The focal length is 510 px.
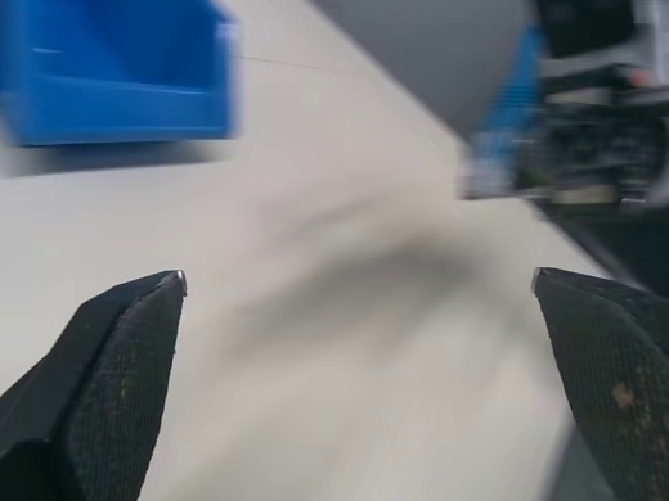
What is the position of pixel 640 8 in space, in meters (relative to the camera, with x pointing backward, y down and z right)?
(-0.191, -0.092, 0.116)

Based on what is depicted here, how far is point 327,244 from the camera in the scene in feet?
1.083

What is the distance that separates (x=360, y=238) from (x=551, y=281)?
0.861 feet

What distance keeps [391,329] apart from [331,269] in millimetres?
52

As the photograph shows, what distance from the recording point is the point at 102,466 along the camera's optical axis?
64 millimetres

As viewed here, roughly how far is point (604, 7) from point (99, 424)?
22.2cm

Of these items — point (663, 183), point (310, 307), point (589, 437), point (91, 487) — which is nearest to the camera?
point (91, 487)

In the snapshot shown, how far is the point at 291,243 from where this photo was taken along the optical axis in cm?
30.8

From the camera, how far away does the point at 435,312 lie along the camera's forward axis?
13.81 inches

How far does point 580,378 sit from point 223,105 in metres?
0.245

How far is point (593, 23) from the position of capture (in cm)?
20.0

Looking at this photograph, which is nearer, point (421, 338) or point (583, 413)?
point (583, 413)

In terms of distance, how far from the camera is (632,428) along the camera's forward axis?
0.073 m

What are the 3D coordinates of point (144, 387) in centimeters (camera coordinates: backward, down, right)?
(-7.9, 2.2, -3.0)

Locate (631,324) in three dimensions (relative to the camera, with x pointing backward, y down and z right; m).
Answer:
(-0.074, 0.011, 0.043)

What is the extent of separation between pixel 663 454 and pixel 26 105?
0.747ft

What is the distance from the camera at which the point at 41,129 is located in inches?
8.12

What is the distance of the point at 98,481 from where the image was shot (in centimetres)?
6.3

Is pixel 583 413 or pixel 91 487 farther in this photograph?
pixel 583 413

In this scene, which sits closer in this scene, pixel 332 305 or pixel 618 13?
pixel 618 13

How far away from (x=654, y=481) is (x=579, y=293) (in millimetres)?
31

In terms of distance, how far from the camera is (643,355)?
0.232 feet

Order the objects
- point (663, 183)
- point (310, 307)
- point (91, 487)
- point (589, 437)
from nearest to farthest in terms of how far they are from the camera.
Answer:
point (91, 487), point (589, 437), point (663, 183), point (310, 307)
